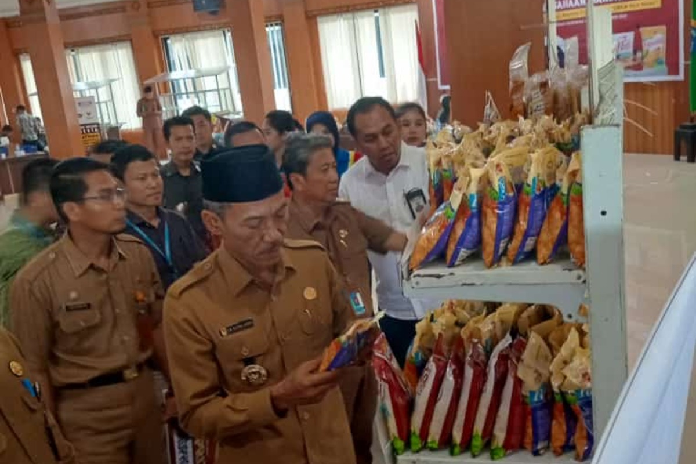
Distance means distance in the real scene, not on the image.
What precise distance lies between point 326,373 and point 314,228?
101cm

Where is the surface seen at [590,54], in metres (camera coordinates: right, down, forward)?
(0.50, -0.36, 1.35)

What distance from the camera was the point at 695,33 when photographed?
24.3ft

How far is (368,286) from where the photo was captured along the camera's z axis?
2.42m

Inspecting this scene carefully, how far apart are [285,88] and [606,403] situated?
1398 centimetres

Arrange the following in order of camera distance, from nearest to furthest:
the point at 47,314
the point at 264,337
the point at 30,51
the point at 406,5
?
the point at 264,337, the point at 47,314, the point at 30,51, the point at 406,5

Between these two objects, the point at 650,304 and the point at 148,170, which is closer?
the point at 148,170

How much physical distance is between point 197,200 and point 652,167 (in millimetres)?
6248

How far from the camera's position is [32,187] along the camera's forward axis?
9.21 feet

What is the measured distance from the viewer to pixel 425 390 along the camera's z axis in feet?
5.82

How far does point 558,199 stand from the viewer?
148 centimetres

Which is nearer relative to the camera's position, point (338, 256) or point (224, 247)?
point (224, 247)

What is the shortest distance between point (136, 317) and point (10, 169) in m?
10.4

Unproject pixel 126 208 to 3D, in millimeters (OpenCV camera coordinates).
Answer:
(-895, -95, 2662)

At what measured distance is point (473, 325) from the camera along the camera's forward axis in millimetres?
1905

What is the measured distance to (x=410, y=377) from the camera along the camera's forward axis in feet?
6.28

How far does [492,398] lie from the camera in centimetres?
174

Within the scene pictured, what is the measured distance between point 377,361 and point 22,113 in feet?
45.5

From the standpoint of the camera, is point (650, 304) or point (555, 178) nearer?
point (555, 178)

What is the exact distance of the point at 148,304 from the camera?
7.25 feet

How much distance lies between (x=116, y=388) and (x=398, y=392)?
93 centimetres

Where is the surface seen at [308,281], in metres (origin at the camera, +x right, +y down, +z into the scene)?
(-0.10, 0.12, 1.60)

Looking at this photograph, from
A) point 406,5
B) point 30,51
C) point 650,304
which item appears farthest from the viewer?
point 406,5
